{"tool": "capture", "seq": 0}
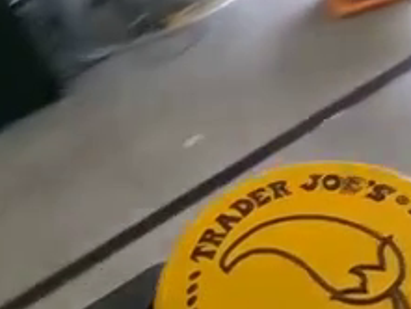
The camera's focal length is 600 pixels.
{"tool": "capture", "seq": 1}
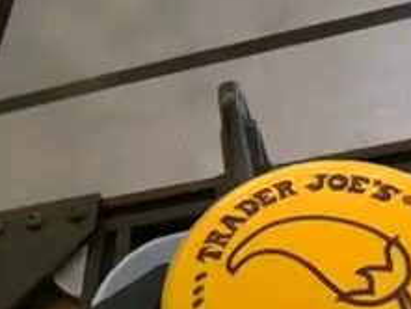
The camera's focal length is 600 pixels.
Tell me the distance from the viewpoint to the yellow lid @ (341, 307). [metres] ~0.07 m
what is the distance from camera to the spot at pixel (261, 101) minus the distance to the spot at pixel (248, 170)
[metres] ~1.27 m
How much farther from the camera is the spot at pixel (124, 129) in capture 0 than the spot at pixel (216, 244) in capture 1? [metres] 2.18 m
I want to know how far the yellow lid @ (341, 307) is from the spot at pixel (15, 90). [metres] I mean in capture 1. ~1.86 m
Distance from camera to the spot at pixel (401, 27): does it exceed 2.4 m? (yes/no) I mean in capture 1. no
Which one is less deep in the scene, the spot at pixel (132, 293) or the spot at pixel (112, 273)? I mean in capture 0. the spot at pixel (132, 293)
